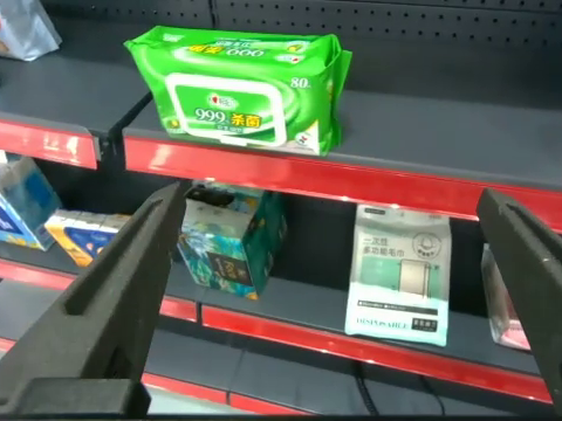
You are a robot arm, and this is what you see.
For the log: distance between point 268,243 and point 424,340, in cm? Roughly 31 centimetres
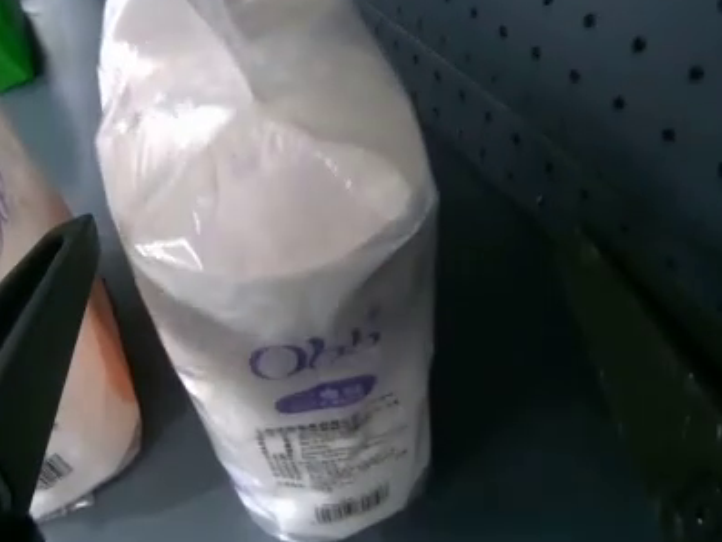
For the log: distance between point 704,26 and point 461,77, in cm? Roughly 14 centimetres
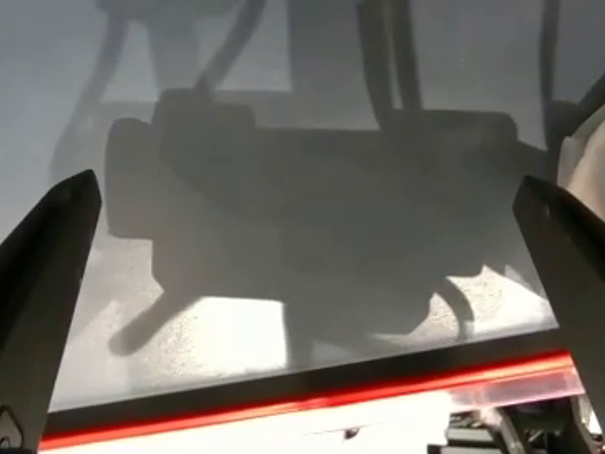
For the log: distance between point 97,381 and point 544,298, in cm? Roughly 13 centimetres
